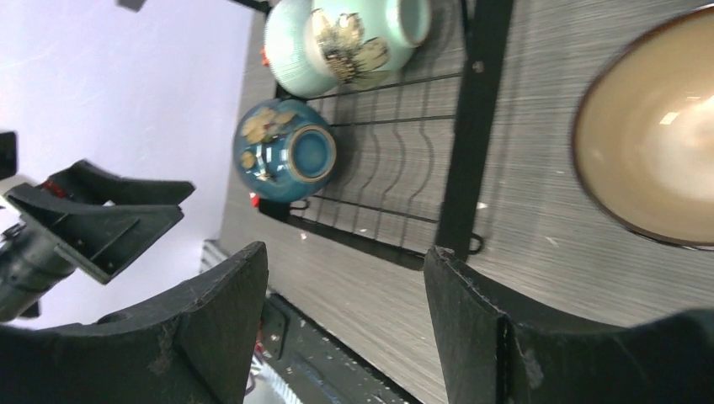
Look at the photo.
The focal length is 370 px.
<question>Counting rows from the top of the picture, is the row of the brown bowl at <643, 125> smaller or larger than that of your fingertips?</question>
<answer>smaller</answer>
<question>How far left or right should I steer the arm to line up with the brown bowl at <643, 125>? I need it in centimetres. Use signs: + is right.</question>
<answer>17.4</answer>
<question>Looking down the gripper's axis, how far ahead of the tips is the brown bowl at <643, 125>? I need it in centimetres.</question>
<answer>9.0</answer>
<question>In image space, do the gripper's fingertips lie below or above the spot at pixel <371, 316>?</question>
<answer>above</answer>
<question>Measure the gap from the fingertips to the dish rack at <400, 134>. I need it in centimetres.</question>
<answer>25.6</answer>
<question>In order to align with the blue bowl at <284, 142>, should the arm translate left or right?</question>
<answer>left</answer>
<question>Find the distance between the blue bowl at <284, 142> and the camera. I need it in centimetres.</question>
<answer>36.9</answer>
